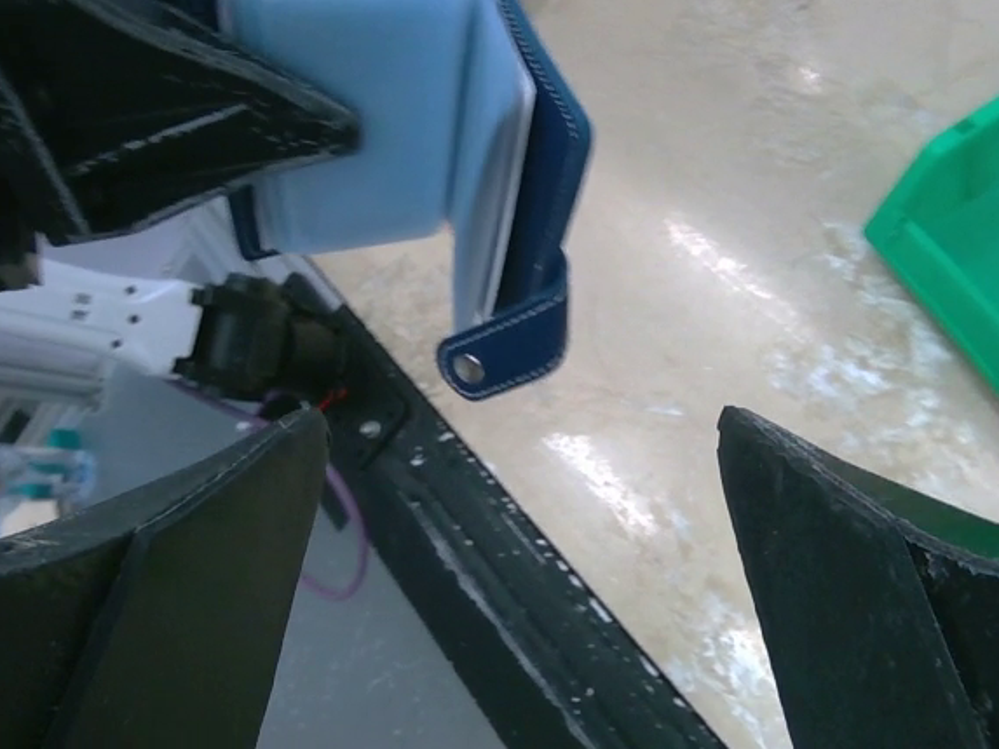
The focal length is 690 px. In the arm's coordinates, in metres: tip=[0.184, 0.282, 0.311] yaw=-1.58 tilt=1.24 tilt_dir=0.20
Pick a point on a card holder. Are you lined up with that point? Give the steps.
Card holder: at (516, 347)
Where the gripper would land if lowered vertically: (790, 505)
Offset right in the image ~ -0.017 m
Offset up in the image ~ 0.027 m
Image right, in the arm's axes = (cos(yaw), sin(yaw)) = (cos(-1.58), sin(-1.58)) = (-0.009, -1.000)
Image up, in the arm's axes = (-sin(yaw), cos(yaw)) = (1.000, -0.009)
Move = offset right * image right + offset up * image up = -0.017 * (-0.009, -1.000) + 0.027 * (1.000, -0.009) = (0.027, 0.017) m
Goal = tip + move = (0.184, 0.282) + (0.027, 0.017) = (0.211, 0.299) m
Distance to move = sqrt(0.027**2 + 0.017**2) = 0.032 m
Lined up (within 0.02 m)? 0.032 >= 0.02, so no
